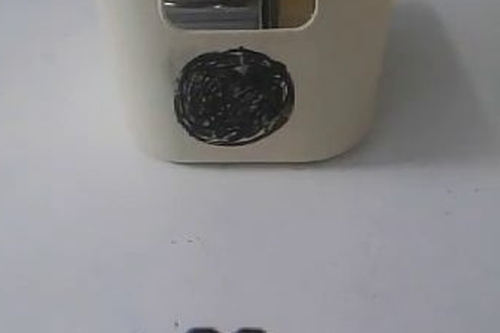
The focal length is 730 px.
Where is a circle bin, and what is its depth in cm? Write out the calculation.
Position in the image: (264, 82)
Endpoints: (100, 13), (389, 13)
Size in pixels = 389 - 100 = 289 px
Physical size: about 15.6 cm
Depth = focal length * physical size / size in pixels = 730 * 15.6 / 289 = 39.4 cm
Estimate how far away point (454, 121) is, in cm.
47.8
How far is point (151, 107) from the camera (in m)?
0.420
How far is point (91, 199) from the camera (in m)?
0.421
